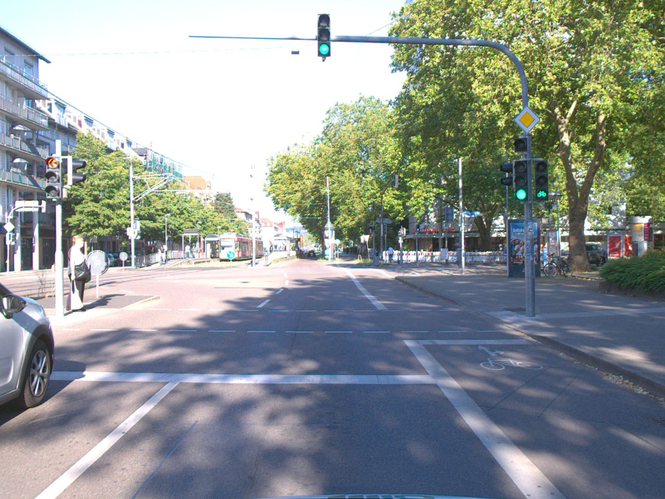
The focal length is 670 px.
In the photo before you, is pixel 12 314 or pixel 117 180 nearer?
pixel 12 314

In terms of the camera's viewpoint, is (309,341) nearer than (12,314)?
No

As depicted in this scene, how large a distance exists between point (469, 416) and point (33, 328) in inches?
162

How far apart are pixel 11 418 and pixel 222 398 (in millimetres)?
1934

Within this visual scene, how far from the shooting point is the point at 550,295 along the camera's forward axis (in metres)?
18.7

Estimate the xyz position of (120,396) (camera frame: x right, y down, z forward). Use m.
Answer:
(-2.18, 1.44, 6.97)

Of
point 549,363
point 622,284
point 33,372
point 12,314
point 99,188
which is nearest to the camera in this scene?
point 12,314

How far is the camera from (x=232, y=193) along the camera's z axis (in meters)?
55.6

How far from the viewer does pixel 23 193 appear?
62.8 metres

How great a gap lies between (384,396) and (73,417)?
10.0ft

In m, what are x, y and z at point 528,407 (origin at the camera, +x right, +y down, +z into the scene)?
(1.95, 1.49, 6.64)

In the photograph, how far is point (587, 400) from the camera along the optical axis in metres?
6.93

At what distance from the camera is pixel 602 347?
9.43 m

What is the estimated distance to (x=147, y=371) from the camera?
838 cm

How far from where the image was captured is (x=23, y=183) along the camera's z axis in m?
58.5

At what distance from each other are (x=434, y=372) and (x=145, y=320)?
759 cm

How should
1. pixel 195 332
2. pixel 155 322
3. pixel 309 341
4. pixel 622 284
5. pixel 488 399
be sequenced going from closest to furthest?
pixel 488 399 → pixel 309 341 → pixel 195 332 → pixel 155 322 → pixel 622 284

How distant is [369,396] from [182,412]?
1939mm

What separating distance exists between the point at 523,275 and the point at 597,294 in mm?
9678

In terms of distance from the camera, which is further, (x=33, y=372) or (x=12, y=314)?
(x=33, y=372)

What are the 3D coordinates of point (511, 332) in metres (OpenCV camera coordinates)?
(3.26, 1.44, 12.14)

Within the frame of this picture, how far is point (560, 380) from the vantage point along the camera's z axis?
7.89 m

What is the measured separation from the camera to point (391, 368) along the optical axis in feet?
28.5
